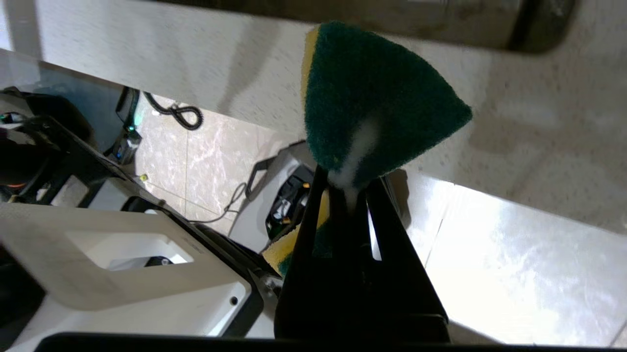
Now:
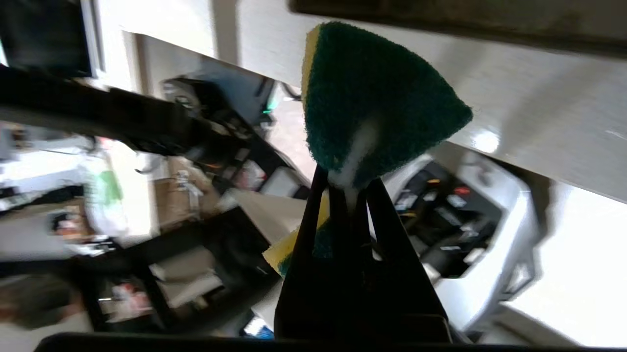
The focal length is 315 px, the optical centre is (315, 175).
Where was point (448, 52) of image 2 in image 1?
[248, 33]
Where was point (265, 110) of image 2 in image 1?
[131, 127]
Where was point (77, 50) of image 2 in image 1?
out of view
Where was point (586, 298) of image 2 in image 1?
[440, 274]
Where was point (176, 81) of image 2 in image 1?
[4, 94]
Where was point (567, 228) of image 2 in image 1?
[421, 216]
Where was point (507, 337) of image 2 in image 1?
hidden
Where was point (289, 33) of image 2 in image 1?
[89, 16]
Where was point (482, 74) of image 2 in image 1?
[279, 53]
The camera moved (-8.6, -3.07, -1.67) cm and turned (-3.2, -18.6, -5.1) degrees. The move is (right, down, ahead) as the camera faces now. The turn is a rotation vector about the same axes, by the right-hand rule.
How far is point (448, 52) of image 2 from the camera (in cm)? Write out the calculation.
In image 1: (248, 33)
Lens distortion: small
Without the rotation = (248, 33) rotated by (3.2, 18.6, 5.1) degrees = (365, 12)
Shift in x = 365 - 448 = -83 px
Pixels from centre = 365 - 315 = 50 px
Depth = (focal length * move right - pixels from centre * move ahead) / shift = (315 * (-8.6) - 50 * (-1.67)) / (-83) = (-2709 - (-83.5)) / (-83) = -2625.5 / (-83) = 31.6 cm
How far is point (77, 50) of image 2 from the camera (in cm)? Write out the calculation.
In image 1: out of view, so can't triangulate
Estimated depth ~ 115.8 cm
